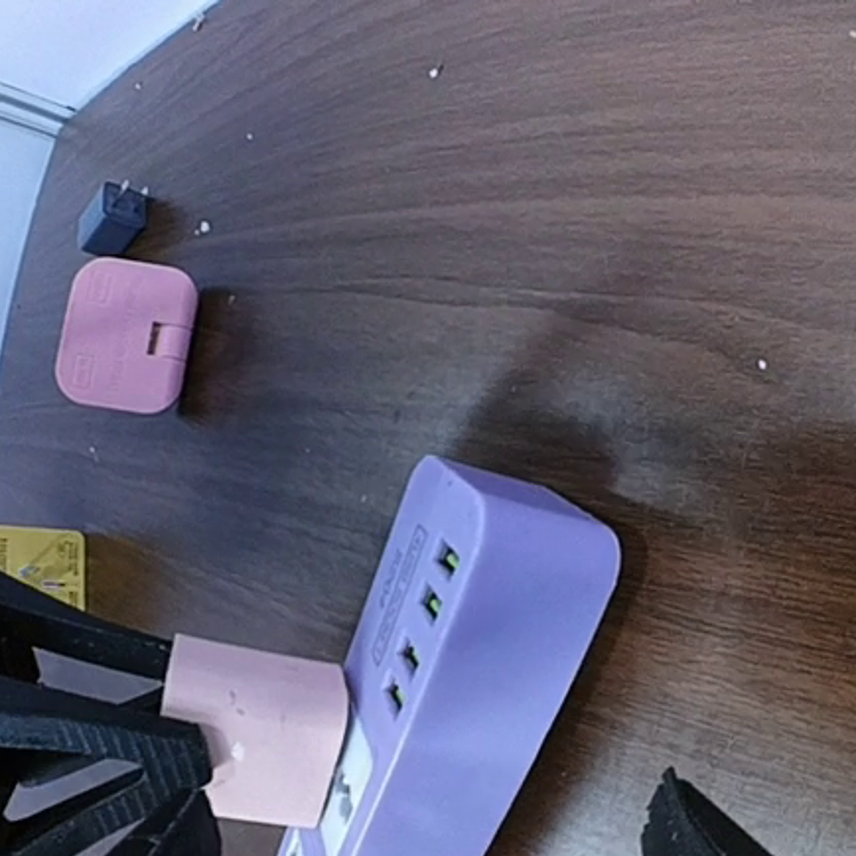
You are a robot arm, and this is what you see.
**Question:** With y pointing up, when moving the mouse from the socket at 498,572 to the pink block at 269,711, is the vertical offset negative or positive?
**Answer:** negative

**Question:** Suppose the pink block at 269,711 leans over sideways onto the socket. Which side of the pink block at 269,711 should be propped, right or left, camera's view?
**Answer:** right

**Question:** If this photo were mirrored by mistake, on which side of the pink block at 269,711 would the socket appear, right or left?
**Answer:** left

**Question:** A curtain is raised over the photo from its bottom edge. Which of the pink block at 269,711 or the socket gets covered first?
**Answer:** the pink block

